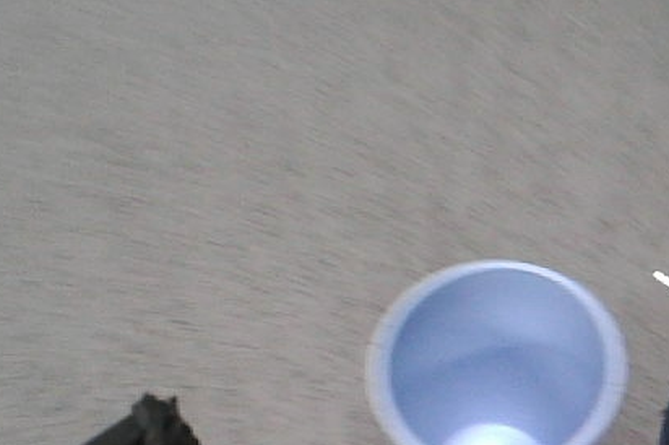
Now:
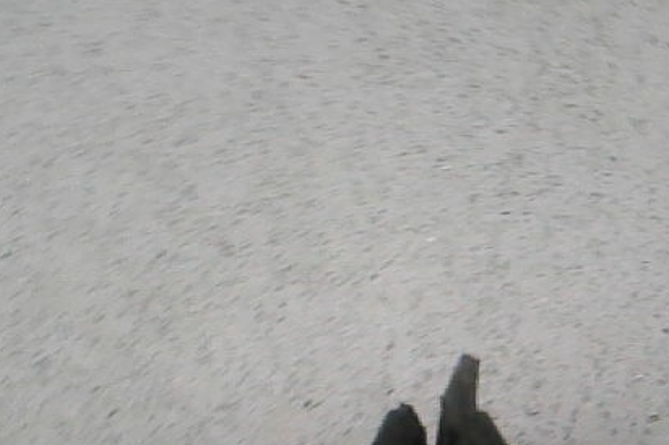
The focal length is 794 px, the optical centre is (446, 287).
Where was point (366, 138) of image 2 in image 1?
[236, 372]
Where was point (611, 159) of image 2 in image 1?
hidden
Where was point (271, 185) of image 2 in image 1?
hidden
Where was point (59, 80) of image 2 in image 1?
out of view
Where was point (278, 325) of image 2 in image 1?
out of view
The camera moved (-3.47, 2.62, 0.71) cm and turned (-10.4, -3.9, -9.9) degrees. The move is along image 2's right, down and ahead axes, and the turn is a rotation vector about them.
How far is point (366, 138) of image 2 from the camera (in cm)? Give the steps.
Match in image 1: (236, 372)
Lens distortion: small
Without the rotation = (236, 372) rotated by (10.4, 3.9, 9.9) degrees = (294, 196)
Disparity in x = 294 - 366 = -72 px
Pixels from centre = 294 - 446 = -152 px
Depth = (focal length * move right - pixels from centre * move ahead) / disparity = (794 * (-3.47) - (-152) * 0.71) / (-72) = (-2755.18 - (-107.92)) / (-72) = -2647.26 / (-72) = 36.8 cm
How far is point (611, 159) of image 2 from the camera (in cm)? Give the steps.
Match in image 1: hidden, so can't triangulate
Estimated depth ≈ 36.6 cm
